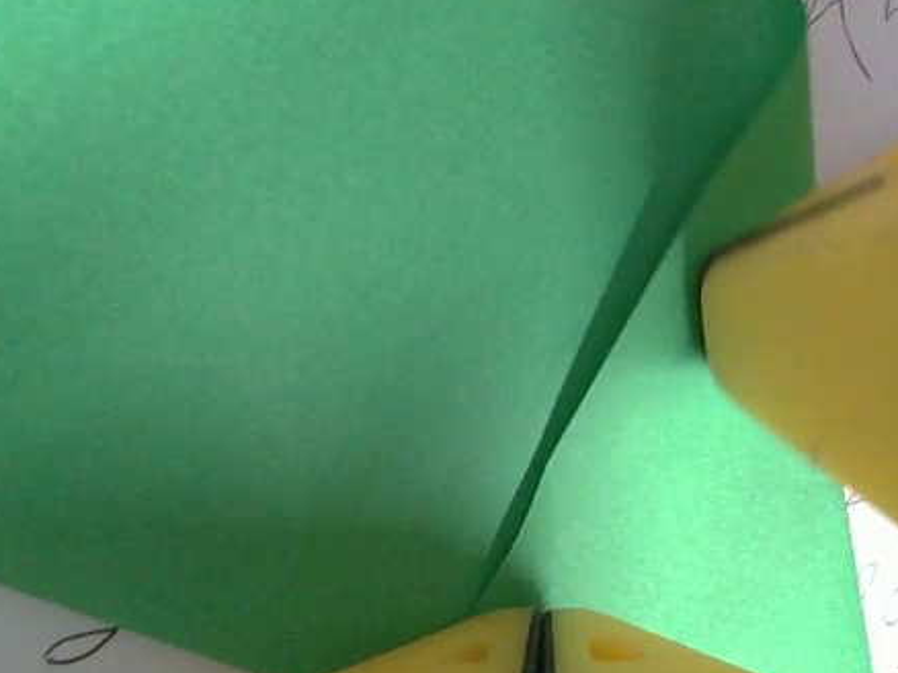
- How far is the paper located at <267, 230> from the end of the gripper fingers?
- About 5.6 cm.
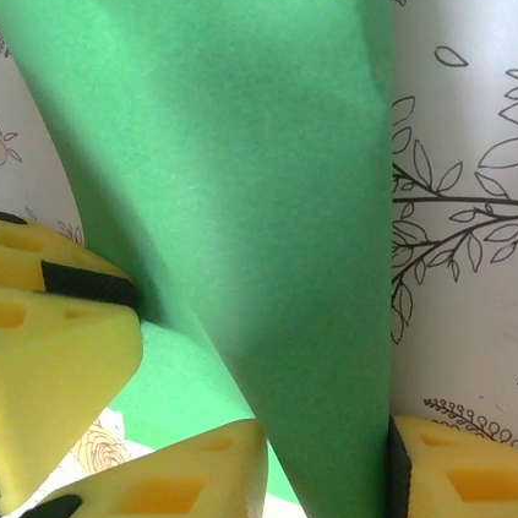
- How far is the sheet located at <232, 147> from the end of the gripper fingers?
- About 5.8 cm.
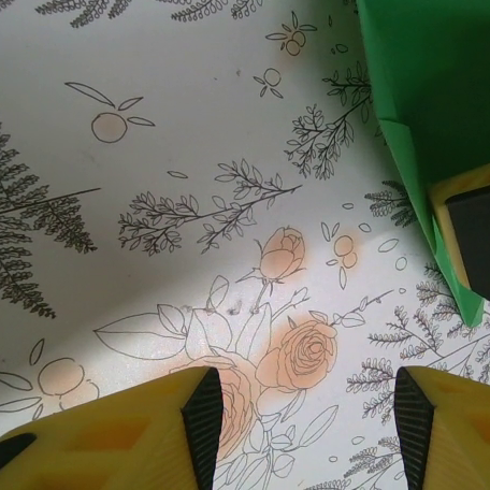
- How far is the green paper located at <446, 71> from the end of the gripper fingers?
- About 11.1 cm.
